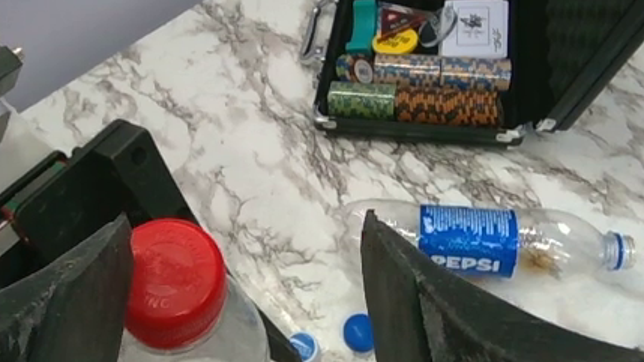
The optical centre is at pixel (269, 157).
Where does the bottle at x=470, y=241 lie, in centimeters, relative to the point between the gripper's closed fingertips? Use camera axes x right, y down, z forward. (16.8, 4.7, 32.5)
